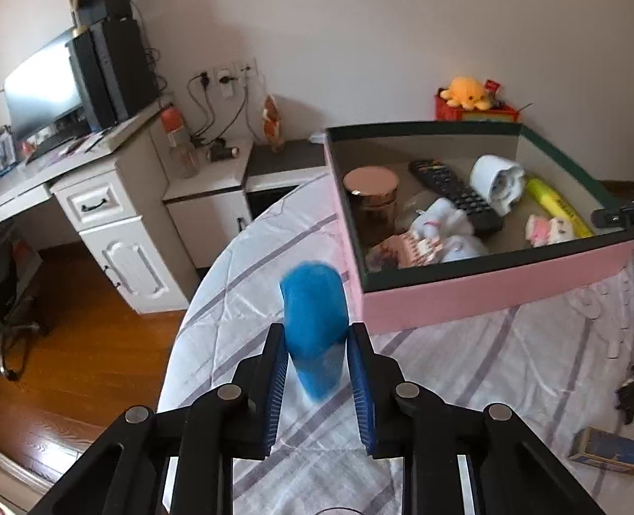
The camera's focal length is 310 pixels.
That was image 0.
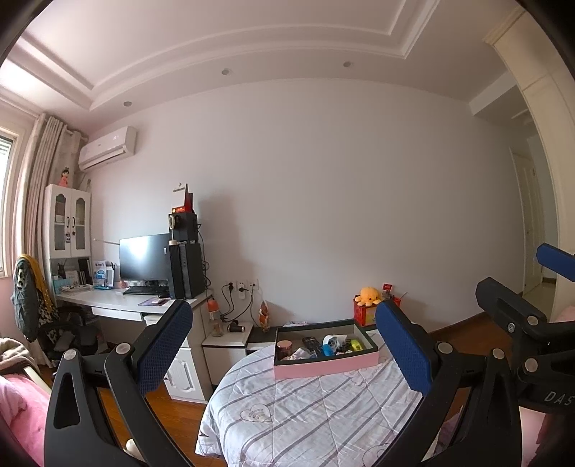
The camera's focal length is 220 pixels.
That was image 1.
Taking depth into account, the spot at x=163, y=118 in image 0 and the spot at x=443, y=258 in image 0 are 100.0 centimetres apart.
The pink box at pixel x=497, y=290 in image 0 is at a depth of 18.4 centimetres.
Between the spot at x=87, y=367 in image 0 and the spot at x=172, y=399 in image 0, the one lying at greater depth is the spot at x=87, y=367 in image 0.
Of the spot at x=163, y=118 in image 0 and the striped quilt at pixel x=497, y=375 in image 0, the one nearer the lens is the striped quilt at pixel x=497, y=375 in image 0.
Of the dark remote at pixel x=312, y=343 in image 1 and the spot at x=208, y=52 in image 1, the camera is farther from the spot at x=208, y=52 in image 1.
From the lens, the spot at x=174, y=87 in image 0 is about 102.7 centimetres away.
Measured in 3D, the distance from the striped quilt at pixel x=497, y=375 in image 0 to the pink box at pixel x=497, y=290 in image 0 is 5.8 centimetres.
